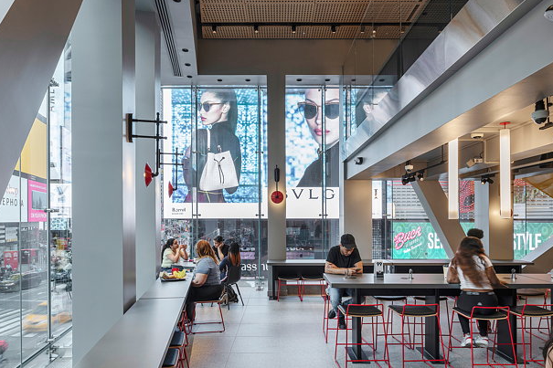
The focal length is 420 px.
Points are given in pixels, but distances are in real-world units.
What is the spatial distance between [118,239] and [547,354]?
3.13 meters

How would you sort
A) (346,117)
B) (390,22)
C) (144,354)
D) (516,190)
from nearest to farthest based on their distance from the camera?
1. (144,354)
2. (390,22)
3. (346,117)
4. (516,190)

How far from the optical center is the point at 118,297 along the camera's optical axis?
3454 mm

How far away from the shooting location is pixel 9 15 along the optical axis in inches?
52.6

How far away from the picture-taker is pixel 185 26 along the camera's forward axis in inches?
263

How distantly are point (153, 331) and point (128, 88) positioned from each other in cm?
206

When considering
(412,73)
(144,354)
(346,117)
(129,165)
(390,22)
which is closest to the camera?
(144,354)

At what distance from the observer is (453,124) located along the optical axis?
404cm

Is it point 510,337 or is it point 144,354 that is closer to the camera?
point 144,354

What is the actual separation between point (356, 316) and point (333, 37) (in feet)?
21.1

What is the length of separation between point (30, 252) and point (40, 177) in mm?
892

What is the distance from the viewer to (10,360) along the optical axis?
411cm

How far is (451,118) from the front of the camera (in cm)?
383

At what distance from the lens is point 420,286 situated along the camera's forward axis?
16.7 ft

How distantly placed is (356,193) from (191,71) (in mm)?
4575

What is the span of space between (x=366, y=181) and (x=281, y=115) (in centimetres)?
249

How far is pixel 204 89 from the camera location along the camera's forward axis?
10.4 metres

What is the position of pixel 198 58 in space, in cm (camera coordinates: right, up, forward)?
(-170, 274, 915)

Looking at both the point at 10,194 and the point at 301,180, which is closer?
the point at 10,194

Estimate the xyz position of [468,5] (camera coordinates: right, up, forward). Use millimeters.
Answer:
(1472, 1366, 3211)

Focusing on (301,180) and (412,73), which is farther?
(301,180)

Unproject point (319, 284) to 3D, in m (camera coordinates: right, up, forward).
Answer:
(0.97, -2.26, 9.36)

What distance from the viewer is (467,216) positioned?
11165mm
